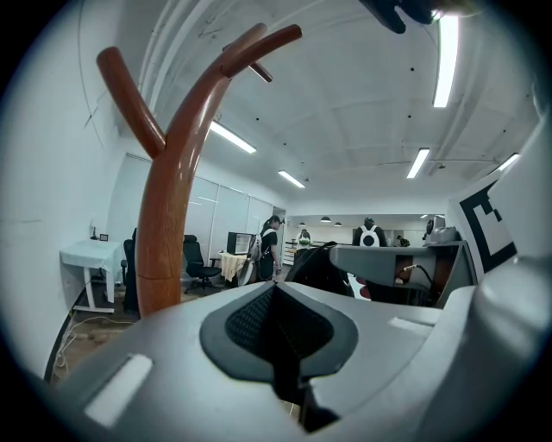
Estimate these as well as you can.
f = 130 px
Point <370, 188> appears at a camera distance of 3.65m.
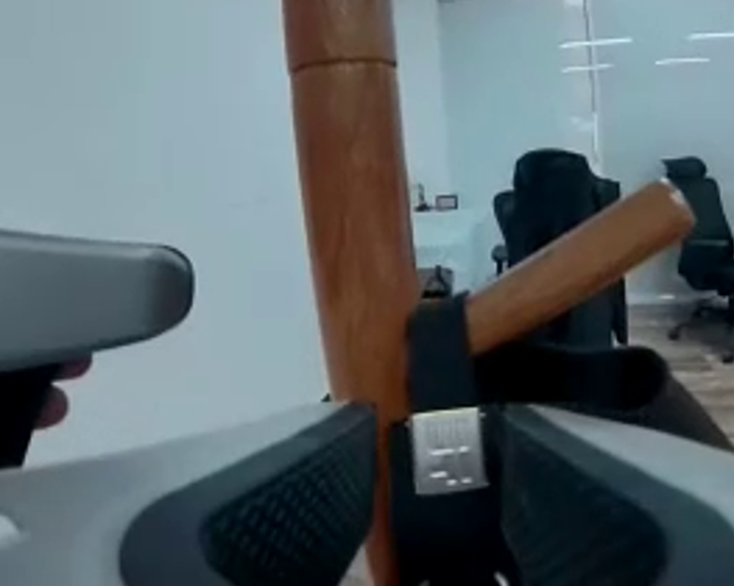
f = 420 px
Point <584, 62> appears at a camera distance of 2.16m.
